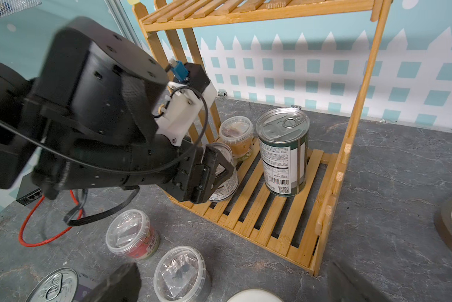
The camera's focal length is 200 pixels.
tool tip to the tall silver tin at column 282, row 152: 215 mm
